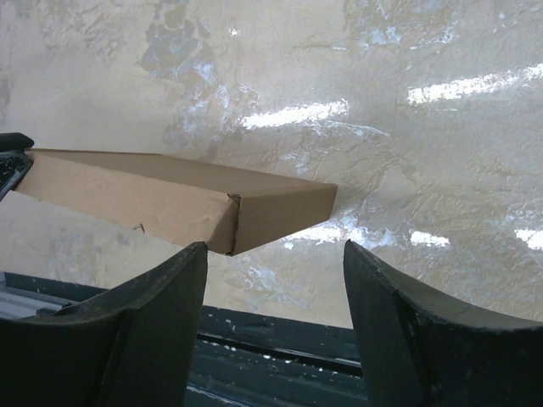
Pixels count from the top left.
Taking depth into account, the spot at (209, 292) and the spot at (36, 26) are 42.1cm apart.
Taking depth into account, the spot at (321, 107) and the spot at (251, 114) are 6.6cm apart.
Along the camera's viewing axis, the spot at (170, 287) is 9.7cm out.
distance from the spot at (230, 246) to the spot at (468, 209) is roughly 16.6cm
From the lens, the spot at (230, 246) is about 16.0cm away.
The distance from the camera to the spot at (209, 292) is 35.7cm.
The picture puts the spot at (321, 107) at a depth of 26.4cm.
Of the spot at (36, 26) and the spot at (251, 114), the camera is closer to the spot at (251, 114).
